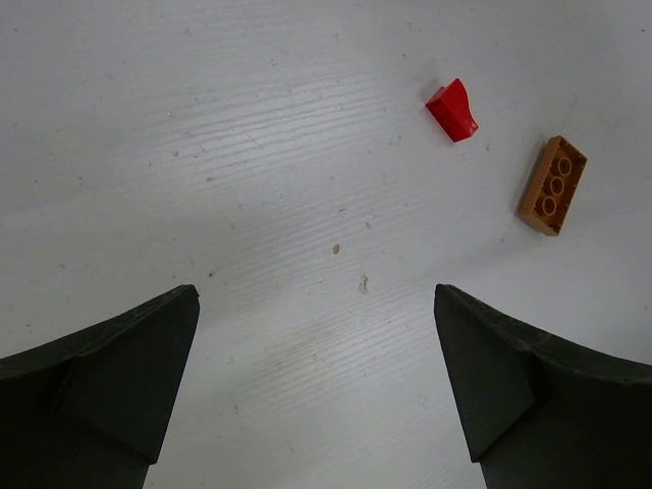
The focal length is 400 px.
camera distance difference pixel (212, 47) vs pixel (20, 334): 27 mm
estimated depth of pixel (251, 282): 212 mm
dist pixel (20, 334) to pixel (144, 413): 110 mm
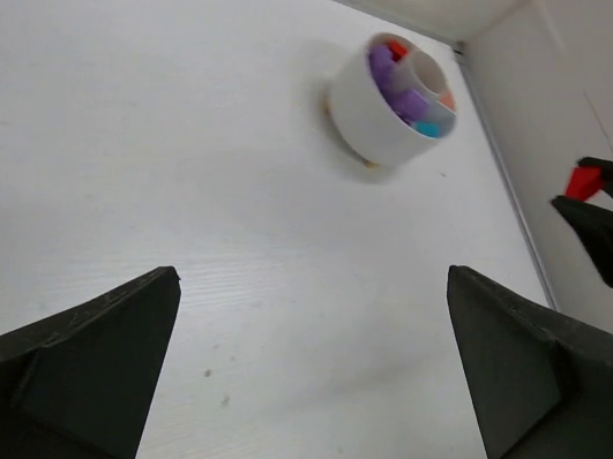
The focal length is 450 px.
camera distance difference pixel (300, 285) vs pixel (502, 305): 348 mm
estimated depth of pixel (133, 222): 383 mm
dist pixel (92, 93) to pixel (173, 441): 299 mm
